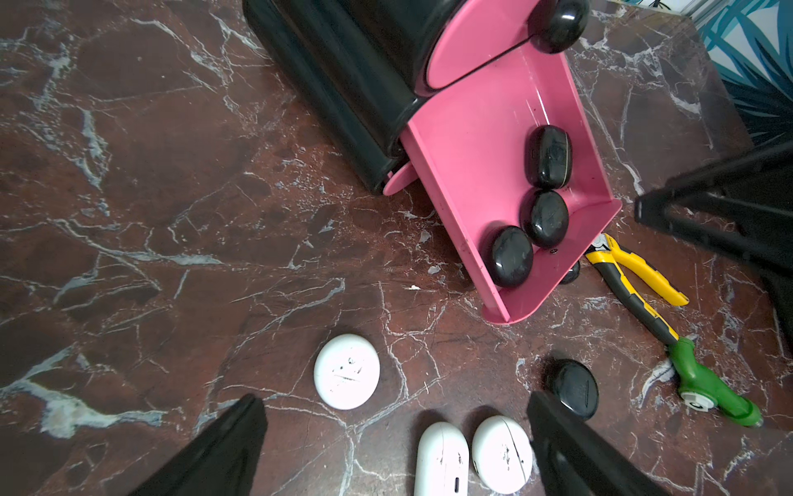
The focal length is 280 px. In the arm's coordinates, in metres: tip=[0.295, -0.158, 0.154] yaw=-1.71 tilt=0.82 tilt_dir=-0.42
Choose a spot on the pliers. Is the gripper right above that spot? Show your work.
Pliers: at (607, 255)
Spot straight below the gripper: (350, 372)
Offset right in the image ≈ 0.272 m
Offset up in the image ≈ 0.102 m
Image right, in the arm's axes = (cos(yaw), sin(yaw)) = (cos(-1.71), sin(-1.71)) = (-0.139, -0.990)
Image up, in the arm's axes = (-sin(yaw), cos(yaw)) = (0.990, -0.139)
Move = offset right × image right + offset up × image up = 0.272 × (-0.139, -0.990) + 0.102 × (0.990, -0.139) = (0.063, -0.283) m
Goal = tip + move = (0.295, -0.158) + (0.063, -0.283) = (0.358, -0.441) m
Length of the move = √(0.063² + (-0.283)²) = 0.290 m
Lined up (within 0.02 m)? 0.290 ≥ 0.02, so no
